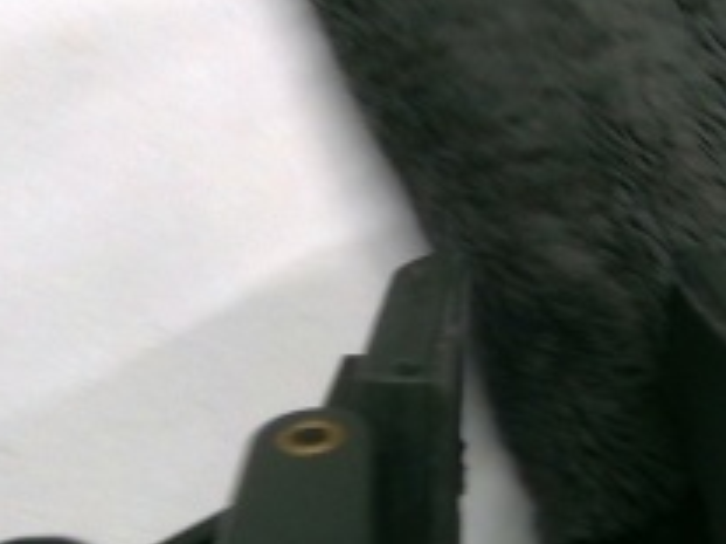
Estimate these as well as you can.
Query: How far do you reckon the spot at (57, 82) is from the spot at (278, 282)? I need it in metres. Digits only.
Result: 0.052
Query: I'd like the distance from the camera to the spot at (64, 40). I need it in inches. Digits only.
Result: 5.5
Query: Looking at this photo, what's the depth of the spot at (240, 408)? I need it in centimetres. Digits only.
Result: 11.7
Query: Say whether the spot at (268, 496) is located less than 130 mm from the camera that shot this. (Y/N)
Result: Y
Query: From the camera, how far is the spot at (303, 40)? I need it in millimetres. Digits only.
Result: 141
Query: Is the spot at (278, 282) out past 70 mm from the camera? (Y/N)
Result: Y
